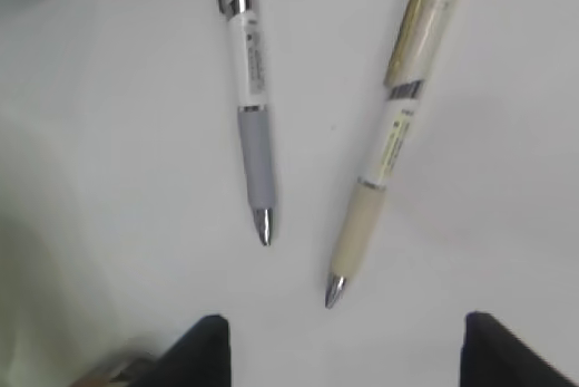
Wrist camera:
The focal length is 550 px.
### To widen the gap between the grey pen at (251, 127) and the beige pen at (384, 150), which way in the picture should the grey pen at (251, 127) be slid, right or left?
left

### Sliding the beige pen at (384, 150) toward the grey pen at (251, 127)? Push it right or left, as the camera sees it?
left

